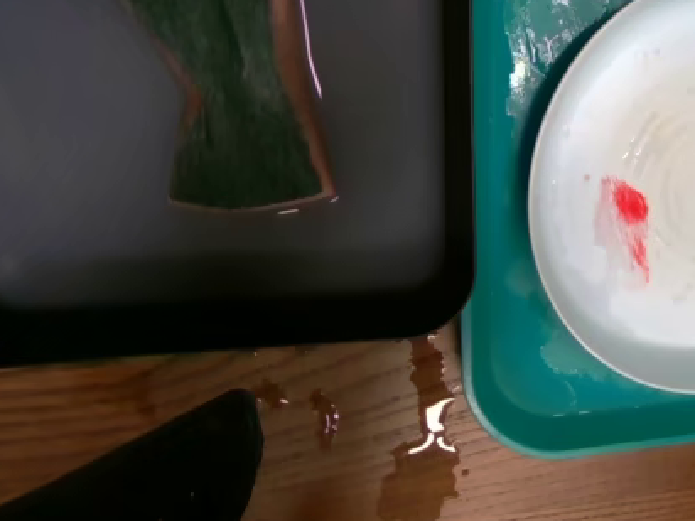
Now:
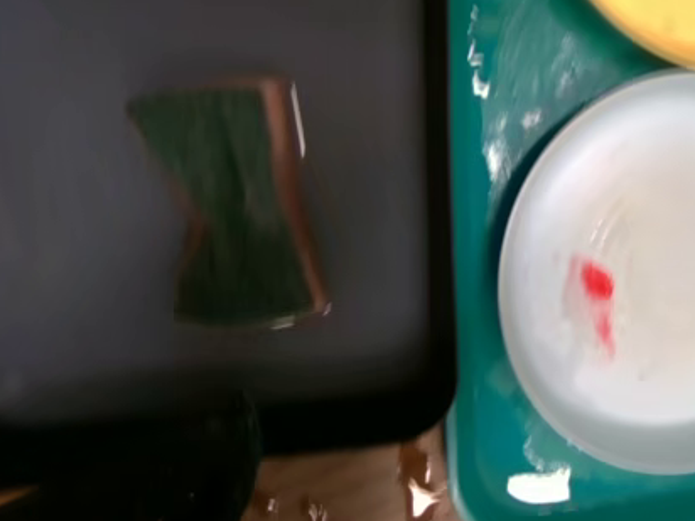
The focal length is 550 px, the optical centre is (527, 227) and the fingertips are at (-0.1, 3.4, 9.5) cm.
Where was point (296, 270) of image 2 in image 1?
[300, 150]
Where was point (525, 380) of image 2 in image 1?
[557, 304]
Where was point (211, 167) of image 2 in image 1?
[203, 25]
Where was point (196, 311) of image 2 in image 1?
[194, 190]
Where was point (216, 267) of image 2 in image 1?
[214, 140]
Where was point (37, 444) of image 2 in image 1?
[39, 327]
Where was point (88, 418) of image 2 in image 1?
[89, 304]
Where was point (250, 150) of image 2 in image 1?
[246, 7]
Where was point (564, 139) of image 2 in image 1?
[594, 47]
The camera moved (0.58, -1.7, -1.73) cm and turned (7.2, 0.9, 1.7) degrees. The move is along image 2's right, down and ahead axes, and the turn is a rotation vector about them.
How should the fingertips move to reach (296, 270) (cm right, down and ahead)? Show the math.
Match in image 1: (300, 150)
Lens distortion: small
Without the rotation = (300, 150) rotated by (-7.2, -0.9, -1.7) degrees = (291, 226)
Disparity in y = 226 - 270 = -44 px
Pixels from centre = 226 - 227 = -1 px
Depth = (focal length * move down - pixels from centre * move ahead) / disparity = (550 * (-1.7) - (-1) * (-1.73)) / (-44) = (-935 - 1.73) / (-44) = -936.73 / (-44) = 21.3 cm
Right of the camera = (x - centre x) * depth / focal length = (296 - 527) * 21.3 / 550 = -8.9 cm
Down from the camera = (y - centre y) * depth / focal length = (270 - 227) * 21.3 / 550 = 1.7 cm
Offset = (right, down, depth) - fingertips = (-8.9, 1.7, 21.3) - (-0.1, 3.4, 9.5) = (-8.8, -1.7, 11.8) cm
Between the fingers? no
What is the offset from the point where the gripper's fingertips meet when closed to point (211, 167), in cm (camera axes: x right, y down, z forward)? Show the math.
Match in image 1: (203, 25)
Lens distortion: small
Without the rotation = (203, 25) rotated by (-7.2, -0.9, -1.7) degrees = (198, 108)
Disparity in y = 108 - 167 = -59 px
Pixels from centre = 108 - 227 = -119 px
Depth = (focal length * move down - pixels from centre * move ahead) / disparity = (550 * (-1.7) - (-119) * (-1.73)) / (-59) = (-935 - 205.87) / (-59) = -1140.87 / (-59) = 19.3 cm
Right of the camera = (x - centre x) * depth / focal length = (211 - 527) * 19.3 / 550 = -11.1 cm
Down from the camera = (y - centre y) * depth / focal length = (167 - 227) * 19.3 / 550 = -2.1 cm
Offset = (right, down, depth) - fingertips = (-11.1, -2.1, 19.3) - (-0.1, 3.4, 9.5) = (-11.0, -5.5, 9.8) cm
Between the fingers? no
